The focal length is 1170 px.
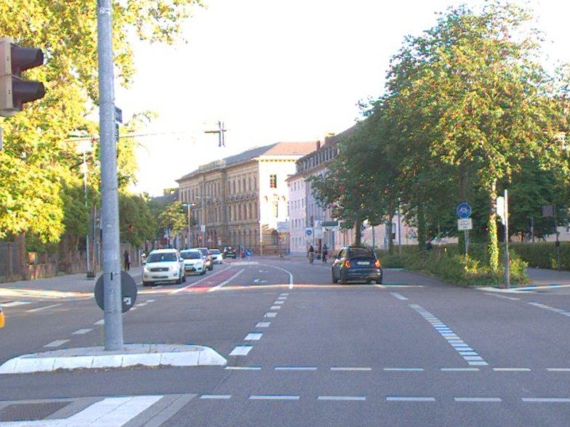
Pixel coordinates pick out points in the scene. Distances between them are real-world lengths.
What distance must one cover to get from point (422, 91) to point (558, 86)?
195 inches

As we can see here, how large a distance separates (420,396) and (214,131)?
3057 cm

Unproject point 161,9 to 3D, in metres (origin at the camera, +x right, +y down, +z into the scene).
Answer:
(-4.25, -6.73, 41.30)

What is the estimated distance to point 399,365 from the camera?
50.4ft

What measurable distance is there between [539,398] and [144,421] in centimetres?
412

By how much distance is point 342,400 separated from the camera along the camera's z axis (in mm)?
11717

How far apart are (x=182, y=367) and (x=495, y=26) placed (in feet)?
101

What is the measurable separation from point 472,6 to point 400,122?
5.45 m

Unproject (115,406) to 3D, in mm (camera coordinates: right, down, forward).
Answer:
(-1619, 1772, 11421)

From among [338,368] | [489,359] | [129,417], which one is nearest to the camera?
[129,417]

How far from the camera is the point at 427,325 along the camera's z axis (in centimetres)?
2271

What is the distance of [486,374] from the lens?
1417 cm

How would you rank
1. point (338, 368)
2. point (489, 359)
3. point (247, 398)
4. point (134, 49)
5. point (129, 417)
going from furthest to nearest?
1. point (134, 49)
2. point (489, 359)
3. point (338, 368)
4. point (247, 398)
5. point (129, 417)

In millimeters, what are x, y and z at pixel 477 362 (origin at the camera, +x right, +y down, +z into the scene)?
(2584, 1919, 15634)

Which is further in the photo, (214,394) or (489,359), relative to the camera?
(489,359)

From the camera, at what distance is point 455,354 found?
16.7 metres

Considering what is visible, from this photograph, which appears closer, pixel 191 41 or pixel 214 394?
pixel 214 394

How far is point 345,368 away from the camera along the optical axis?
49.1 ft

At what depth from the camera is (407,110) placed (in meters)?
42.6

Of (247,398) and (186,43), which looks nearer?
(247,398)

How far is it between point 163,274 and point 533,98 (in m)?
22.6

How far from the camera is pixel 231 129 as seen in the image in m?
41.9

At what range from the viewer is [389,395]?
40.0 ft
